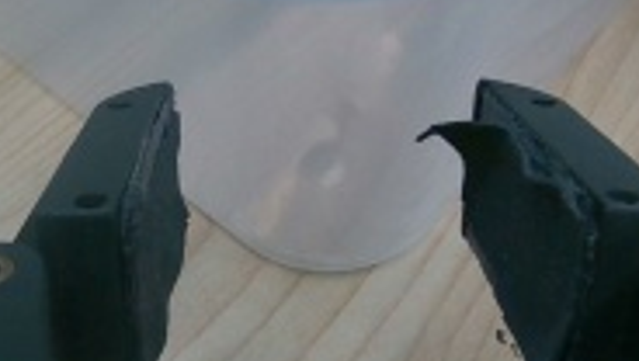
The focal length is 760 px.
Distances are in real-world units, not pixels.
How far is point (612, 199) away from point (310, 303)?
9.3 centimetres

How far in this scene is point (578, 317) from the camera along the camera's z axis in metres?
0.08

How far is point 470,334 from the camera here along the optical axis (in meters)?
0.16

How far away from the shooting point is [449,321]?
0.535 feet

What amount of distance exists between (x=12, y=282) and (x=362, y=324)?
103 millimetres

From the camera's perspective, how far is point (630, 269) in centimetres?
8.2

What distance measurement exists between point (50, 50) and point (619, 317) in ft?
0.47

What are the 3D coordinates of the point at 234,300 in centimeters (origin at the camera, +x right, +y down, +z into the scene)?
(-1.9, 2.6, 16.6)

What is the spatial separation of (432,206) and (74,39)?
88 millimetres

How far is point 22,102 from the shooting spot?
0.20m

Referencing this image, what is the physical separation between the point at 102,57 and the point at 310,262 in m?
0.06

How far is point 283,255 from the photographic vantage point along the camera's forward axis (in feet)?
0.56

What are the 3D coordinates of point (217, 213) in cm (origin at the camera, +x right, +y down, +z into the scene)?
(-2.4, 0.7, 17.2)

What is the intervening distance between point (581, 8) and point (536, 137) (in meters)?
0.11

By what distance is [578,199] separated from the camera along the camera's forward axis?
0.08 metres

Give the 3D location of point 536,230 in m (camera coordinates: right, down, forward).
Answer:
(0.026, 0.006, 0.092)

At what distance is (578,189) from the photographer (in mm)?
85

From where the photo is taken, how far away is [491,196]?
0.348 ft
